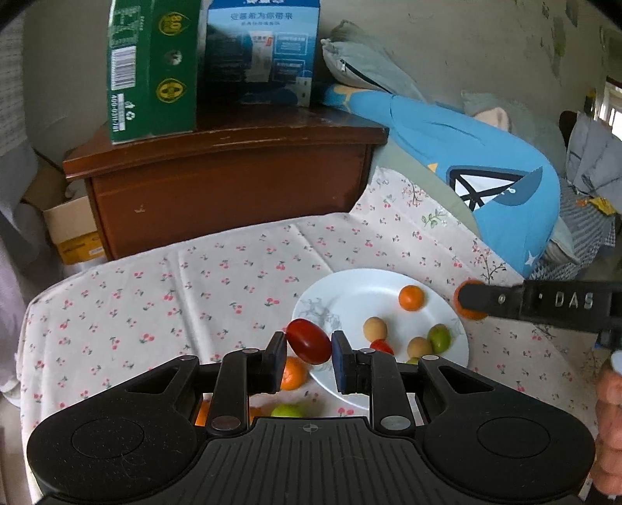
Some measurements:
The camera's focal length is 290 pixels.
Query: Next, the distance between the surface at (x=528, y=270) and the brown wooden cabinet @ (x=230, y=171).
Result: 0.431 meters
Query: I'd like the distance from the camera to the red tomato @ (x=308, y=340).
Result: 0.145 meters
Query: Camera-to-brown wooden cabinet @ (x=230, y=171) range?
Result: 0.384 meters
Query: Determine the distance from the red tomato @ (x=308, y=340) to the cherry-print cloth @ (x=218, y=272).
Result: 0.263 meters
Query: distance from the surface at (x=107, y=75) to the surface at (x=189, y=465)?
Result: 0.390 meters
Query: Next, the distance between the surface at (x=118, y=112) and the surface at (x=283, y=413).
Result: 0.376 meters
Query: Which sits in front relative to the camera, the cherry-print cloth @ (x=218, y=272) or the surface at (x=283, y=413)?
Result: The surface at (x=283, y=413)
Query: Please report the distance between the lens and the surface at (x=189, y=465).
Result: 0.044 meters
